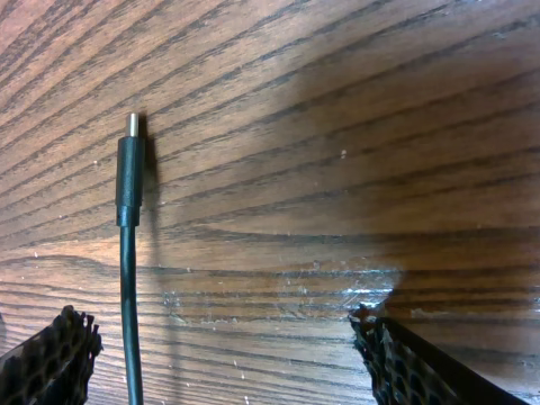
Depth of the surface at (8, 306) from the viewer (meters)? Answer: 0.170 m
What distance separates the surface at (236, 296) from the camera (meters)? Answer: 0.115 m
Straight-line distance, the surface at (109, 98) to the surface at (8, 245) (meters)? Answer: 0.097 m
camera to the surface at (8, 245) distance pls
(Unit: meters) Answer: 0.154 m
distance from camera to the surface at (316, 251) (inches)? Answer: 3.9 in
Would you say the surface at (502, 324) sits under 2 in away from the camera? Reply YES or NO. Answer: NO
